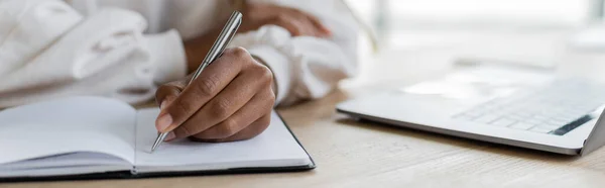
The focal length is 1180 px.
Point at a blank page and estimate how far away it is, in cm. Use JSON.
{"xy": [216, 154], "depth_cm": 92.5}
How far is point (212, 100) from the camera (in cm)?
95.8
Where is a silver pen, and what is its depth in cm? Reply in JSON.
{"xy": [212, 57], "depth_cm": 96.5}
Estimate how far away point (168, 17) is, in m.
1.405
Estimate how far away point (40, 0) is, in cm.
115.8
